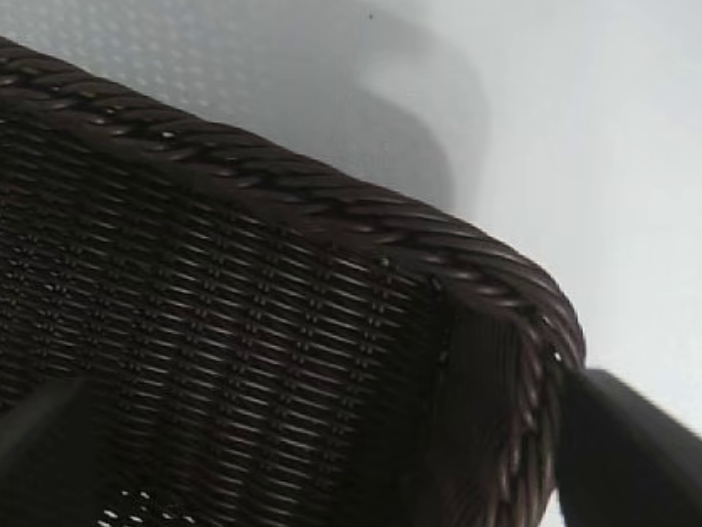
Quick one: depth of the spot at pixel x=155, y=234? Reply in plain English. Around 34.7 centimetres.
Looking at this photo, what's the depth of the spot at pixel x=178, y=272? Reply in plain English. 34.7 centimetres, roughly.
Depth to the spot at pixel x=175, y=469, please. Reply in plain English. Somewhere near 35.1 centimetres.
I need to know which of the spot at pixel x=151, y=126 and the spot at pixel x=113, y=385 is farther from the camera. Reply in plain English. The spot at pixel x=113, y=385, I'd say.
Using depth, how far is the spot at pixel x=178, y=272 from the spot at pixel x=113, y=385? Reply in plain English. The distance is about 5.4 centimetres.
